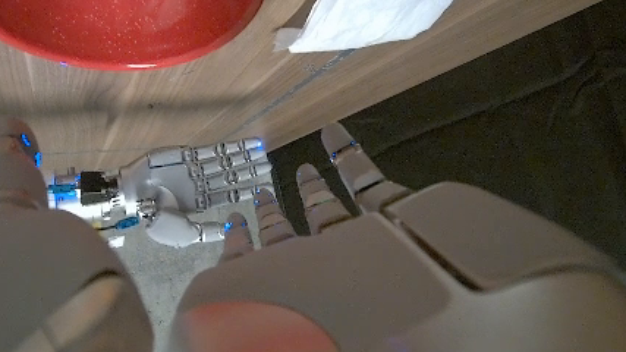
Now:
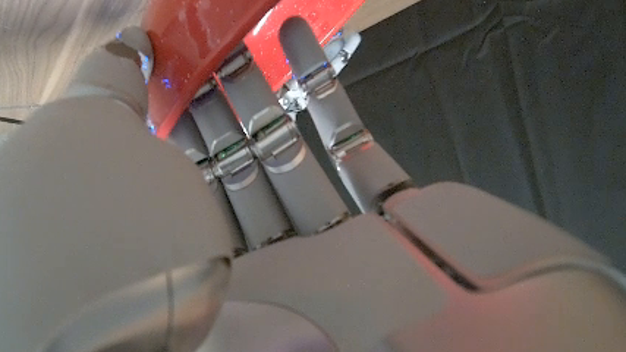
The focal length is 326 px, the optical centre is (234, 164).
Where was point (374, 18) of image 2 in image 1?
[438, 69]
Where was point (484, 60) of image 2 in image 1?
[579, 118]
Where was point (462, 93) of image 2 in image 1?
[551, 154]
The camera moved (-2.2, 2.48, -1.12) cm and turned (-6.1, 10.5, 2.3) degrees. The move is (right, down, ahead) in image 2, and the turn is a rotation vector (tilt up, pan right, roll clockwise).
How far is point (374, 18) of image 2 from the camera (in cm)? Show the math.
Same point in image 1: (438, 69)
Lens distortion: small, but non-square pixels can throw off triangulation
Depth: about 57.9 cm
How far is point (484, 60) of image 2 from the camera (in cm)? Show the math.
Same point in image 1: (579, 118)
Lens distortion: small, but non-square pixels can throw off triangulation
Depth: about 48.7 cm
